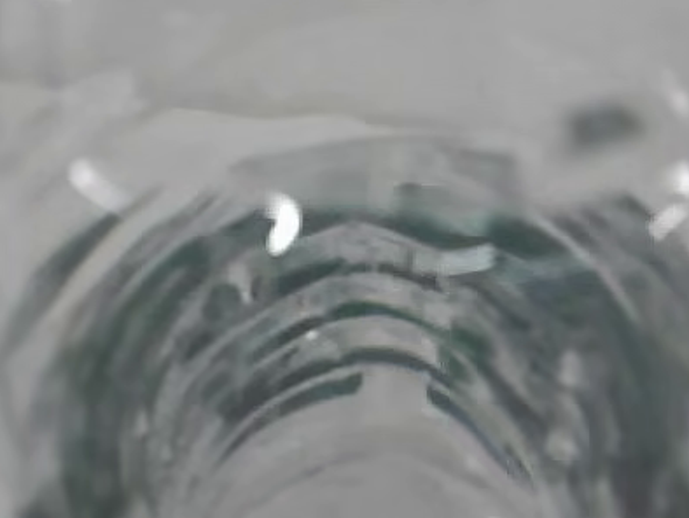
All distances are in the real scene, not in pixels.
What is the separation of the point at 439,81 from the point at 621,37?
80 mm

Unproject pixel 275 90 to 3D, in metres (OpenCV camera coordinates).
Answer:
(-0.032, -0.077, 0.392)

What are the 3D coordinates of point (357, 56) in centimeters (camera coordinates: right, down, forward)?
(0.6, -9.0, 38.0)

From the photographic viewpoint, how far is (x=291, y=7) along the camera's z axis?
374 millimetres

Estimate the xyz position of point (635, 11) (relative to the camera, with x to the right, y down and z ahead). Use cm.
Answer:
(12.3, -10.4, 35.7)

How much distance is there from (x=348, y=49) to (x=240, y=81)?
5.3cm

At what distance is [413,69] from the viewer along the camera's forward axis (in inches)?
14.94

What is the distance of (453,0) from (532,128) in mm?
67

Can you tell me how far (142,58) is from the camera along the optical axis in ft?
1.304

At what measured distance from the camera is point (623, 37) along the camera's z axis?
36.5 cm

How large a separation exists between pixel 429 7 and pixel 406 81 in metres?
0.034

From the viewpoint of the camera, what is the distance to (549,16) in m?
0.362

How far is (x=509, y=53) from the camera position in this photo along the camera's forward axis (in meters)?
0.372

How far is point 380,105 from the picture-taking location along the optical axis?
38.8cm

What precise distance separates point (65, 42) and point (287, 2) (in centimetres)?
10.8

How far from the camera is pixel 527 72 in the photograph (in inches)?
14.78

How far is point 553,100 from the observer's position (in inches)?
14.95
